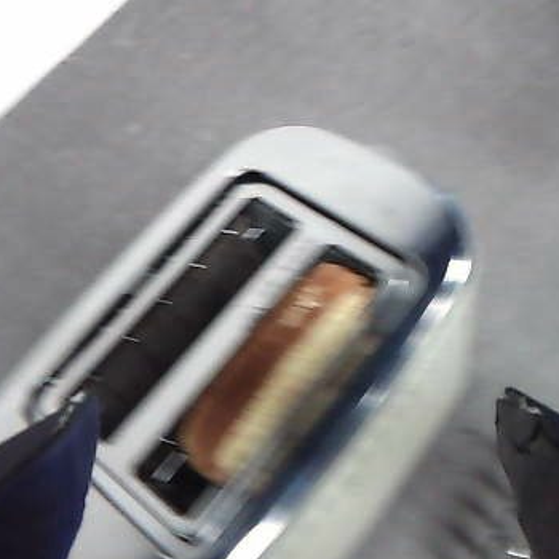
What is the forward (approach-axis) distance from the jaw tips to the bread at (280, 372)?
Roughly 5.4in.

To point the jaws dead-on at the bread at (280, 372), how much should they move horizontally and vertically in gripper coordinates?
Left 0.3in, down 2.6in.

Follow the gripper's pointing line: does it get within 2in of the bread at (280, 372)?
No.

